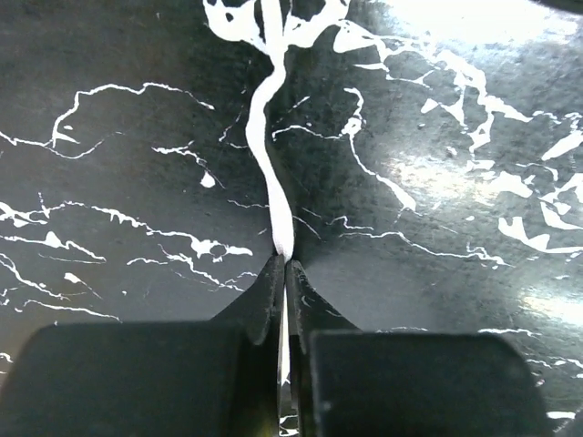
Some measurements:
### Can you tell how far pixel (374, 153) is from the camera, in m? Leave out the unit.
0.125

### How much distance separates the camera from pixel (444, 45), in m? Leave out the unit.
0.107

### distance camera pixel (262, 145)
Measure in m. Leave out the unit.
0.128

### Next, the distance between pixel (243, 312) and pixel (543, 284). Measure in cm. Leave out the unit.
12.7

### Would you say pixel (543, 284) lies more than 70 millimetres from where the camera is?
Yes

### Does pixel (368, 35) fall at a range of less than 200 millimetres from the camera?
Yes

